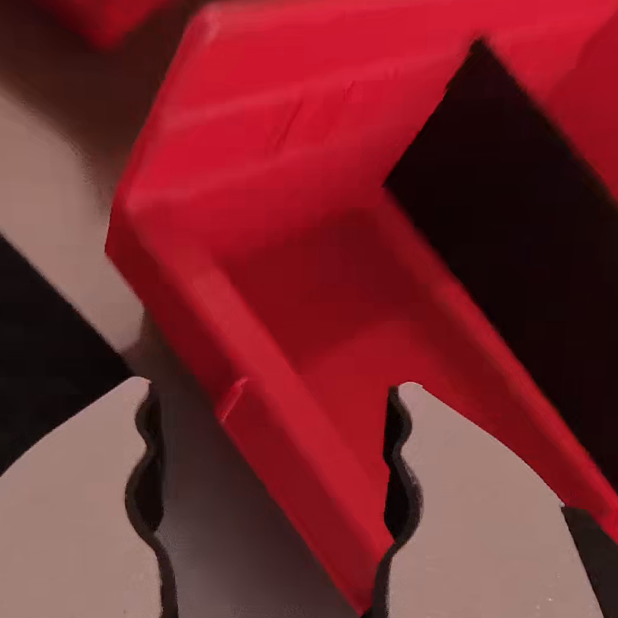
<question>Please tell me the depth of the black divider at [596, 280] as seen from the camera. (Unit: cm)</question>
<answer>Maybe 25 cm.</answer>
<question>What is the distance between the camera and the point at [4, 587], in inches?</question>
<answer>About 3 in.</answer>
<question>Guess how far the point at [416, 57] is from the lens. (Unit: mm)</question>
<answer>230 mm from the camera.</answer>
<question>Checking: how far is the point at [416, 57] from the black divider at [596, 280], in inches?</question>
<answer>It comes to 4 in.</answer>
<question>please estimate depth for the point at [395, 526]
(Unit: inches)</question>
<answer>I'd say 4 in.</answer>
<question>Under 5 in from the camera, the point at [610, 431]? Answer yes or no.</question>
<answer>no</answer>
